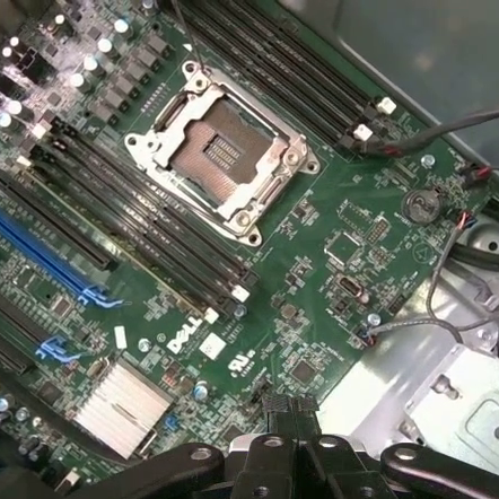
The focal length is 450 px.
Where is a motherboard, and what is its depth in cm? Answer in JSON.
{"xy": [158, 242], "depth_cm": 26.6}
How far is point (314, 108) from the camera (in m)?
0.264
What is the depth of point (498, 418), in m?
0.192
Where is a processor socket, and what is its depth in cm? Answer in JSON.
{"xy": [216, 149], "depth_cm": 26.8}
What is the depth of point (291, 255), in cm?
27.2
